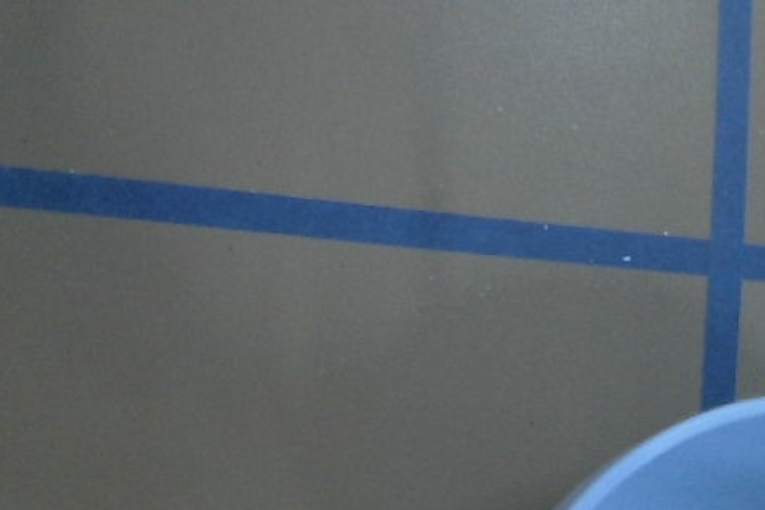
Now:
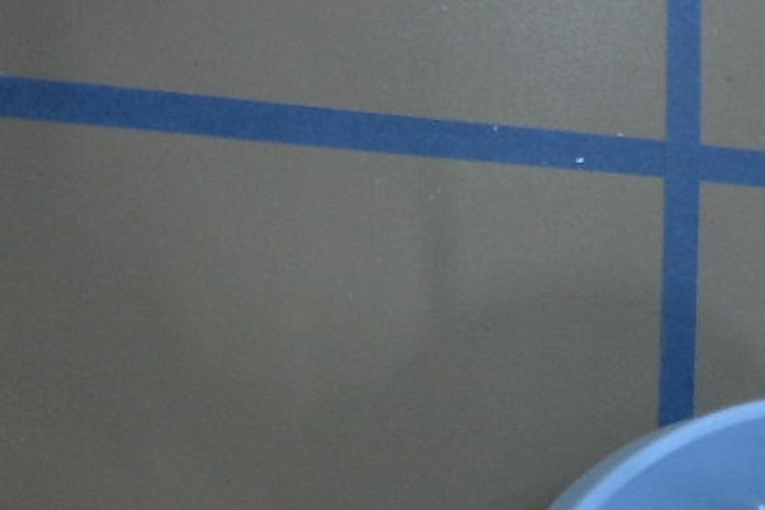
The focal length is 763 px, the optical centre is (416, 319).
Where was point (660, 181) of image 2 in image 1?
[703, 279]
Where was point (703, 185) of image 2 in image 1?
[745, 283]
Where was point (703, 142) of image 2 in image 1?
[746, 241]
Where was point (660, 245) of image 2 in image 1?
[702, 342]
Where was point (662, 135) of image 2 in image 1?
[706, 234]
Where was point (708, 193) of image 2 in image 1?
[750, 292]
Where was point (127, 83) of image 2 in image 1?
[193, 181]
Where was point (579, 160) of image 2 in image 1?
[626, 258]
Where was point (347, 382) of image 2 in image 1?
[396, 473]
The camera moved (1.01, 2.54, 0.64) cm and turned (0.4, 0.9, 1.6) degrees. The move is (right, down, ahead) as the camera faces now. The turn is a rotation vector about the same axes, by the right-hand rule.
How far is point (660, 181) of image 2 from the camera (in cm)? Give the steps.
Match in image 1: (703, 279)
Lens distortion: small
Corrected for the turn = (703, 279) rotated by (-0.4, -0.9, -1.6) degrees = (688, 277)
Disparity in y = 277 - 181 = 96 px
Pixels from centre = 277 - 319 = -42 px
Depth = (focal length * move down - pixels from centre * move ahead) / disparity = (763 * 2.54 - (-42) * 0.64) / 96 = (1938.02 - (-26.88)) / 96 = 1964.9 / 96 = 20.5 cm
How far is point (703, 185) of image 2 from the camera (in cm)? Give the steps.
Match in image 1: (745, 283)
Lens distortion: small
Corrected for the turn = (745, 283) rotated by (-0.4, -0.9, -1.6) degrees = (730, 280)
Disparity in y = 280 - 185 = 95 px
Pixels from centre = 280 - 319 = -39 px
Depth = (focal length * move down - pixels from centre * move ahead) / disparity = (763 * 2.54 - (-39) * 0.64) / 95 = (1938.02 - (-24.96)) / 95 = 1962.98 / 95 = 20.7 cm
